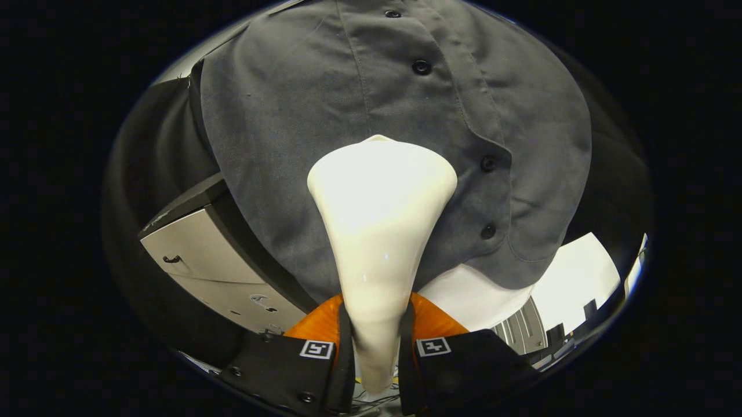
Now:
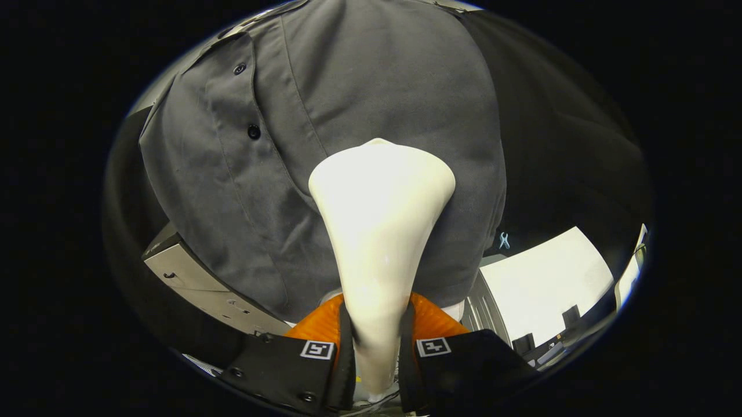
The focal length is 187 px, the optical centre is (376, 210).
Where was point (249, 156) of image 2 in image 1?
[408, 92]
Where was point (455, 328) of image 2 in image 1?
on the gripper
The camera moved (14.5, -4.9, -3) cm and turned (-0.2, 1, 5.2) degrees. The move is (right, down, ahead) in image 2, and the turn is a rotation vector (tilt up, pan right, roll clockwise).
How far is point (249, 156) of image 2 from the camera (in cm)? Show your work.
Same point in image 1: (408, 92)
Lens distortion: too large to triangulate
Estimated depth ≈ 15.2 cm
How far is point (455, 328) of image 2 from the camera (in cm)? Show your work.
Same point in image 1: it moves with the camera, so can't triangulate
Estimated depth ≈ 7.2 cm
